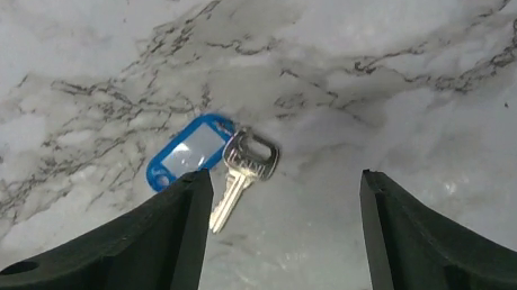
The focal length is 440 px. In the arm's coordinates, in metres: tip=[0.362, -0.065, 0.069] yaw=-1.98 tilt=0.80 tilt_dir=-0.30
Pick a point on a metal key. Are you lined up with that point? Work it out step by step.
Metal key: at (248, 166)
Where the gripper would land, going straight down: (303, 158)
Offset right in the image ≈ -0.026 m
Offset up in the image ≈ -0.004 m
Image right, in the arm's axes = (cos(yaw), sin(yaw)) = (cos(-1.98), sin(-1.98)) = (-0.398, -0.917)
Image up, in the arm's axes = (-sin(yaw), cos(yaw)) = (0.917, -0.398)
Move = offset right × image right + offset up × image up = -0.026 × (-0.398, -0.917) + (-0.004) × (0.917, -0.398) = (0.007, 0.025) m
Target = tip + move = (0.362, -0.065) + (0.007, 0.025) = (0.369, -0.040) m
Distance to move = √(0.007² + 0.025²) = 0.026 m
Lined up (within 0.02 m)? 0.026 ≥ 0.02, so no
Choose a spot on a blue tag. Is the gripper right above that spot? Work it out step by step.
Blue tag: at (196, 147)
Where the gripper would land, going straight down: (303, 158)
Offset right in the image ≈ -0.050 m
Offset up in the image ≈ 0.005 m
Image right, in the arm's axes = (cos(yaw), sin(yaw)) = (cos(-1.98), sin(-1.98)) = (-0.398, -0.917)
Image up, in the arm's axes = (-sin(yaw), cos(yaw)) = (0.917, -0.398)
Move = offset right × image right + offset up × image up = -0.050 × (-0.398, -0.917) + 0.005 × (0.917, -0.398) = (0.024, 0.044) m
Target = tip + move = (0.362, -0.065) + (0.024, 0.044) = (0.386, -0.021) m
Distance to move = √(0.024² + 0.044²) = 0.050 m
Lined up (within 0.02 m)? 0.050 ≥ 0.02, so no
